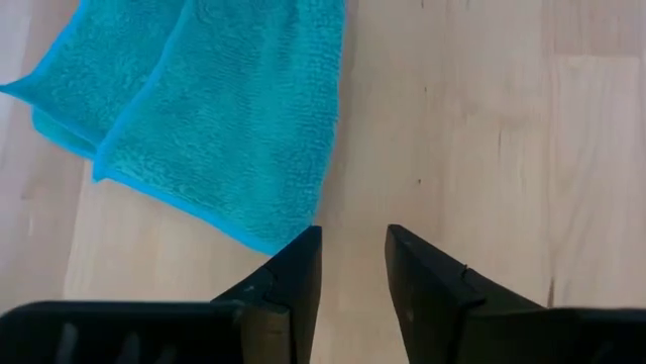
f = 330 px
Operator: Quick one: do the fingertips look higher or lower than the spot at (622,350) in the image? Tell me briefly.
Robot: The fingertips are higher in the image.
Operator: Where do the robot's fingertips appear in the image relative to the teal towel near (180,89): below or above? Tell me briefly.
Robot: In the image, the robot's fingertips are below the teal towel near (180,89).
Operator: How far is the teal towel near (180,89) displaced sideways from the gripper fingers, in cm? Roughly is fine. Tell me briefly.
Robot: About 8 cm left, I think.
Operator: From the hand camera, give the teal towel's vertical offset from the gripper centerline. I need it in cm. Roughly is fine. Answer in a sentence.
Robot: The teal towel is 4 cm up.
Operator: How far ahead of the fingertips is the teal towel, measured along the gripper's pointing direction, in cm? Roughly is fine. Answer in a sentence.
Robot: That'd be 7 cm.
